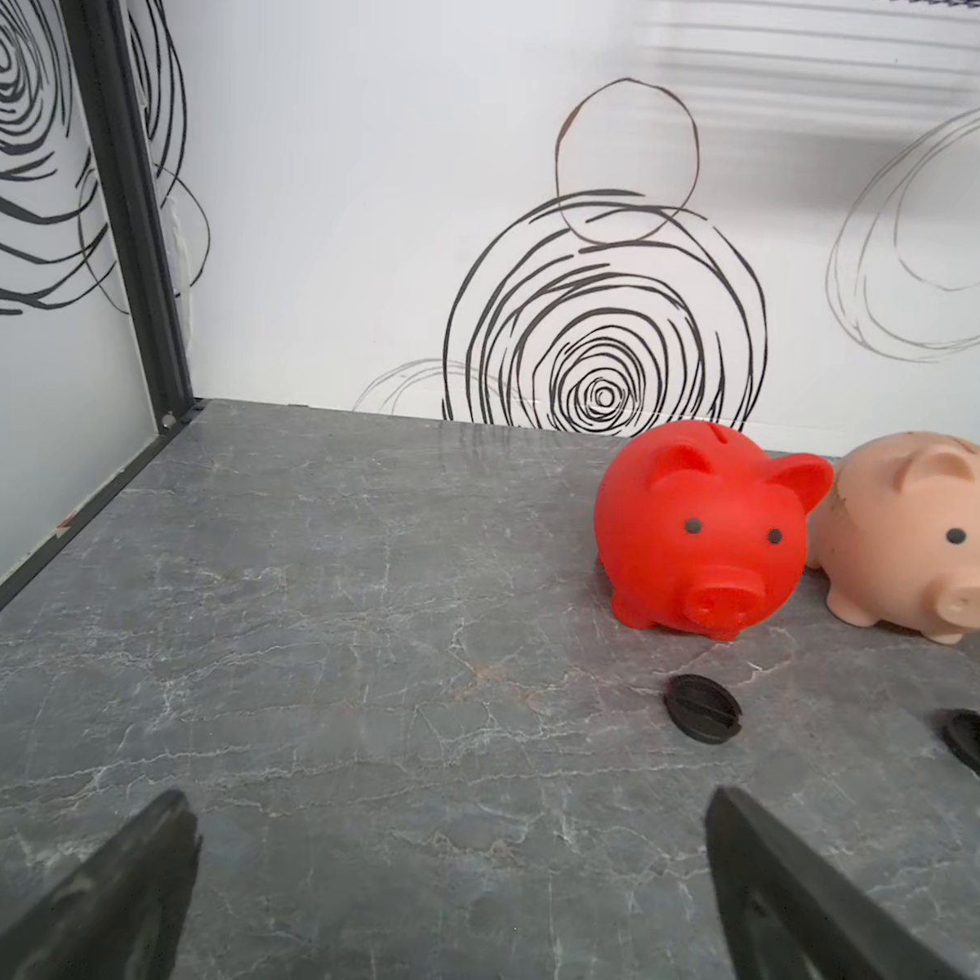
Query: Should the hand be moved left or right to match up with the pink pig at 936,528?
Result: Right.
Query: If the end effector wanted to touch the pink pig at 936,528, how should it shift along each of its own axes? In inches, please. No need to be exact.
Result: Right: 10 inches; down: 2 inches; forward: 7 inches.
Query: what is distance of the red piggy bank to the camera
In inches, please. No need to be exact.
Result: 10 inches.
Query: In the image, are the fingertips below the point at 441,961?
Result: No.
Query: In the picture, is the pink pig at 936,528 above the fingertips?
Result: Yes.
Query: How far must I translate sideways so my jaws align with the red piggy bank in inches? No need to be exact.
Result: Right: 5 inches.
